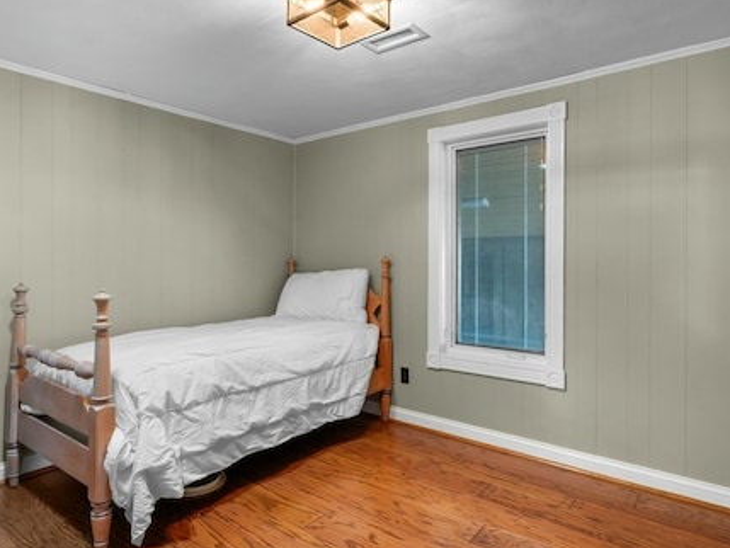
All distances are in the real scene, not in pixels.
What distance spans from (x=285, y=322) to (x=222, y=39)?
6.15 feet

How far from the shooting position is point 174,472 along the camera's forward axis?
2.07 metres

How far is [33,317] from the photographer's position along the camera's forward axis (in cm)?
268

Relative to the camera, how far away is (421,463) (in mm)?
2929

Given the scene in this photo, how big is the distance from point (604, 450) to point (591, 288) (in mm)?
919

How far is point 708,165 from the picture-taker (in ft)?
8.22

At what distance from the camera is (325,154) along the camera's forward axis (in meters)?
4.05

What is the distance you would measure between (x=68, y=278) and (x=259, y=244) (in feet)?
4.80

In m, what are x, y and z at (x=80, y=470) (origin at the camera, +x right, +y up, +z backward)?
(-1.21, -0.83, -2.04)

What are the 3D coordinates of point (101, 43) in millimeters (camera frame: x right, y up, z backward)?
(-1294, 1129, -2360)

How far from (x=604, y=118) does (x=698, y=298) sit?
3.58 feet

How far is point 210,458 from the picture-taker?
232 centimetres

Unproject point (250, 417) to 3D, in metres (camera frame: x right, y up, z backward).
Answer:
(-0.59, -0.74, -2.50)

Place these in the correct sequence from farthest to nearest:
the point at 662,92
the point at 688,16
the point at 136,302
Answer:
the point at 136,302 → the point at 662,92 → the point at 688,16

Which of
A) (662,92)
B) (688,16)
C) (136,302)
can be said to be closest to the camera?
(688,16)

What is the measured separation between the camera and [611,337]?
2793mm

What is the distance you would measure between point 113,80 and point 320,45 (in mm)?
1332

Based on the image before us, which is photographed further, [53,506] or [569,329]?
[569,329]

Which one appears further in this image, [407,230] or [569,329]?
[407,230]

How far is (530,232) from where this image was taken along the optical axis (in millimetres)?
3175

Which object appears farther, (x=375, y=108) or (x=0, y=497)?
(x=375, y=108)

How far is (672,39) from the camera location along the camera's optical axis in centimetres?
244

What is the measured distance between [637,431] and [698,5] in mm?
2081
